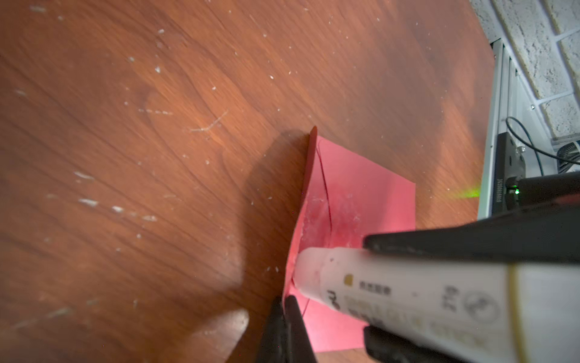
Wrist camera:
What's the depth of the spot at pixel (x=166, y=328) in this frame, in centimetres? 7.7
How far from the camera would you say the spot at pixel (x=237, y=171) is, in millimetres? 98
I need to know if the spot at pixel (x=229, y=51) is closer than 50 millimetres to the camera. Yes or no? no
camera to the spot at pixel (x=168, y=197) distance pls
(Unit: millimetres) 83
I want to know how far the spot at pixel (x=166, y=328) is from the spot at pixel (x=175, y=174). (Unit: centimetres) 5.5
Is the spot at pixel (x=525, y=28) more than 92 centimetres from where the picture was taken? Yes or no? no
